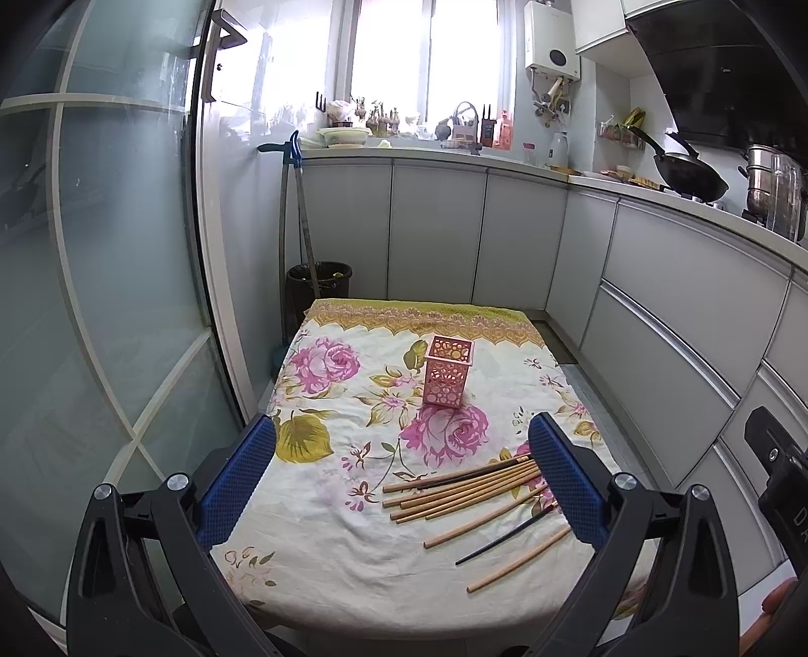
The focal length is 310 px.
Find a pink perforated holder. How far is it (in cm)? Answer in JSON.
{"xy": [448, 372], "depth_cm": 50.1}
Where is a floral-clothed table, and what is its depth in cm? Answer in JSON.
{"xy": [323, 556], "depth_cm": 28.1}
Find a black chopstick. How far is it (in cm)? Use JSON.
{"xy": [505, 537], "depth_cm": 31.3}
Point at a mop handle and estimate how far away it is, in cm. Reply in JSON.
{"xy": [303, 213], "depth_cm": 85.8}
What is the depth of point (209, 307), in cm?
44.8
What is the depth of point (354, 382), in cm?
58.1
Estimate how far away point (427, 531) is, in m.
0.33
